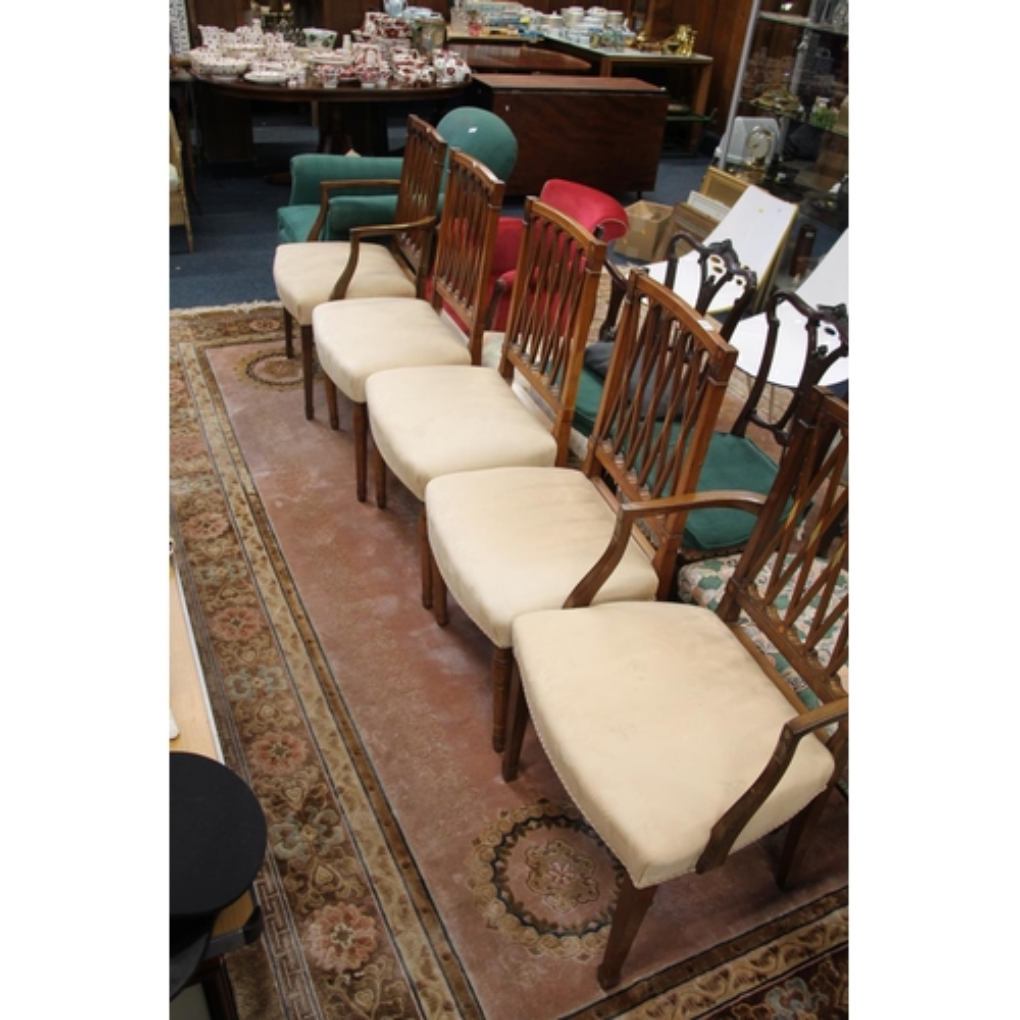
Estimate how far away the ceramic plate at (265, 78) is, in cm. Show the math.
Opposite edges: (243, 76), (287, 78)
True size ≈ 20.0 cm
Apparent size = √((287 - 243)² + (78 - 76)²) = 44 px
Focal length ≈ 840 px
Distance = focal length × true size / apparent size = 840 × 20.0 / 44 = 381.8 cm
